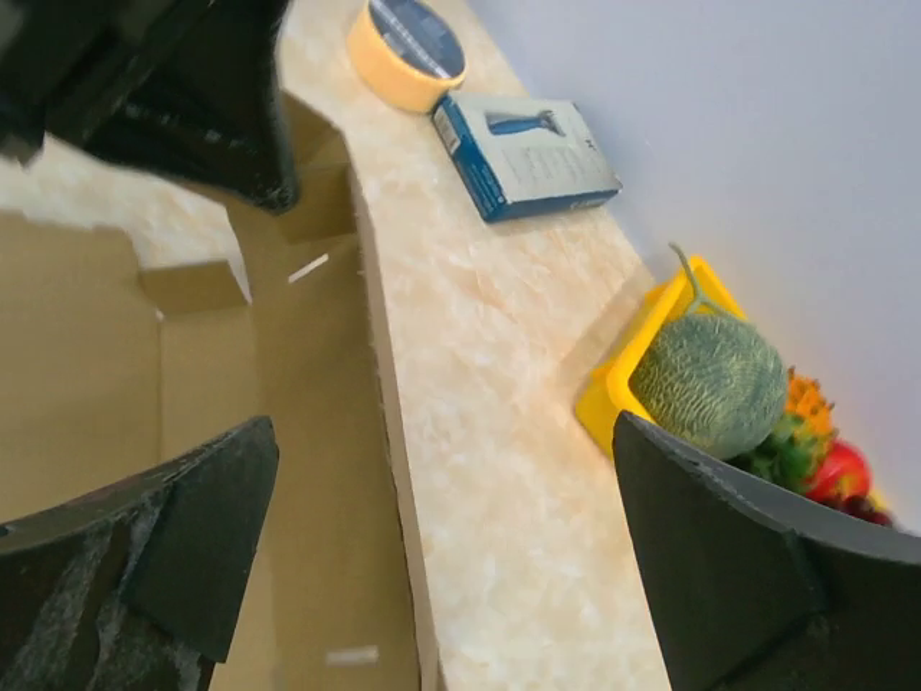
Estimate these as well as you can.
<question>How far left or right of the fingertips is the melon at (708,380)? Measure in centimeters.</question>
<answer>Something like 18.8 centimeters right.</answer>
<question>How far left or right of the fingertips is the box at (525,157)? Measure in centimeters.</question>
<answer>Something like 6.3 centimeters right.</answer>
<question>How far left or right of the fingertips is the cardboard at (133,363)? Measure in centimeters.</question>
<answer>Something like 15.9 centimeters left.</answer>
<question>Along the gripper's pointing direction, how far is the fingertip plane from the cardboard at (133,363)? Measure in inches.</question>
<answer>Something like 3.7 inches.</answer>
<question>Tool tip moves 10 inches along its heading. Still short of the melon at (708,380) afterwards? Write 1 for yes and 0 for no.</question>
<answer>0</answer>
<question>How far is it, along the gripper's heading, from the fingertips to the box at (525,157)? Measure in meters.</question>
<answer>0.373 meters ahead.</answer>
